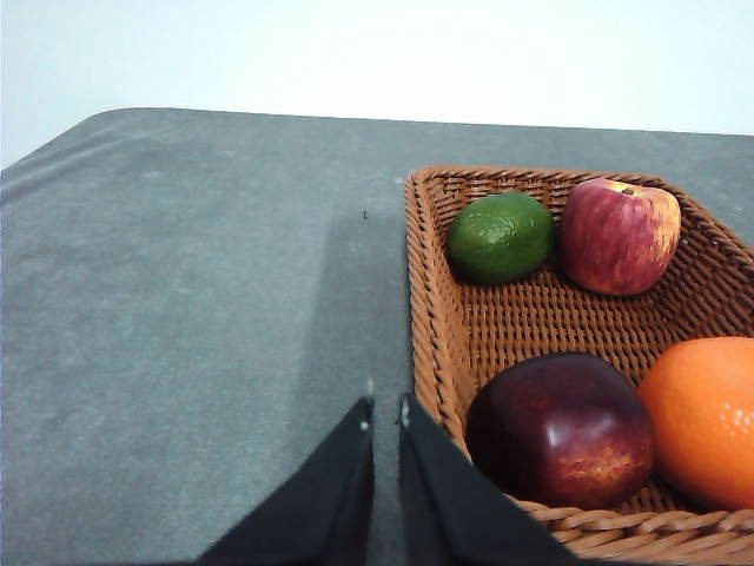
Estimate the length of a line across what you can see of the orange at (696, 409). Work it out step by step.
Actual size ≈ 6.4 cm
Opposite edges: (696, 340), (696, 498)
Size in pixels = 498 - 340 = 158 px
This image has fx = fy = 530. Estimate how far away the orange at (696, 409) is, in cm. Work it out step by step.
Distance = focal length · actual size / size in pixels = 530 · 6.4 / 158 = 21.5 cm
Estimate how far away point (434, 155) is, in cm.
61.4
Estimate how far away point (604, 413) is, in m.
0.191
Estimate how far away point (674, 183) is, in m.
0.567
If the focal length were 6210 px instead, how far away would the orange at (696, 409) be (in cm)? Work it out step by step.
Distance = focal length · actual size / size in pixels = 6210 · 6.4 / 158 = 251.5 cm
